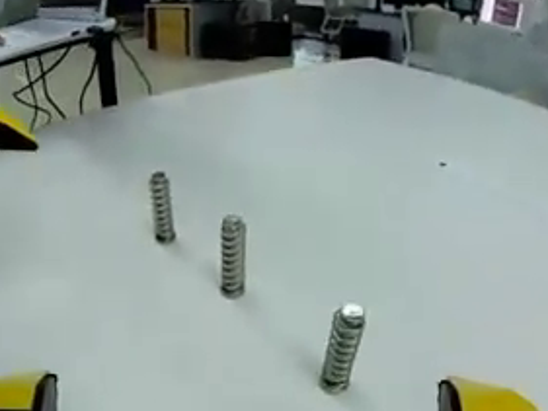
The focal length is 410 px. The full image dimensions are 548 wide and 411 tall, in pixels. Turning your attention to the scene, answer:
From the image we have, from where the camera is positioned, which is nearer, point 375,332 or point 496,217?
point 375,332

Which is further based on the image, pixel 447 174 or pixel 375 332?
pixel 447 174

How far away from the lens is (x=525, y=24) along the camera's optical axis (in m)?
2.543

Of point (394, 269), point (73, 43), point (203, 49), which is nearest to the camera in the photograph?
point (394, 269)

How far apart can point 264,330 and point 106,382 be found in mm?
101

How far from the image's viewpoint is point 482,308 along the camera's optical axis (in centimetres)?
26.7

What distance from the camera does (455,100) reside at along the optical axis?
2.617ft

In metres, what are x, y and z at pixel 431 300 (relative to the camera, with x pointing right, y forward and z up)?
(0.114, 0.275, -0.068)

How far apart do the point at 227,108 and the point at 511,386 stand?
56.1cm

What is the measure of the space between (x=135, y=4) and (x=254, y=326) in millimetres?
6605

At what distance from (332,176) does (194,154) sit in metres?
0.163

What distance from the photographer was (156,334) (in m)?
0.240

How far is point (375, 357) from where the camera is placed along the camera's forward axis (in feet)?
0.761

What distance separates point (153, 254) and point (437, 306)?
8.52 inches

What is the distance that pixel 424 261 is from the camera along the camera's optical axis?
316 millimetres

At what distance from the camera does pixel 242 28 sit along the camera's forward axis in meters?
4.971

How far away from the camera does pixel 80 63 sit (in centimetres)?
438.2

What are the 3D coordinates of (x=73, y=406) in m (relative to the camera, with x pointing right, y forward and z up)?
(-0.106, 0.185, -0.110)

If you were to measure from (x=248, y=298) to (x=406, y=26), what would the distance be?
2692 millimetres

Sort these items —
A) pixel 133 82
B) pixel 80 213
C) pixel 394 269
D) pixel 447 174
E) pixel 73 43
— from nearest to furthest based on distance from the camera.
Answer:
pixel 394 269 → pixel 80 213 → pixel 447 174 → pixel 73 43 → pixel 133 82

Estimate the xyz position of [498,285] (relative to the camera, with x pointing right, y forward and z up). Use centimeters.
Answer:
(17.9, 28.9, -6.2)

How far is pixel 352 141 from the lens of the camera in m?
0.536

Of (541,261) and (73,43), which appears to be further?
(73,43)
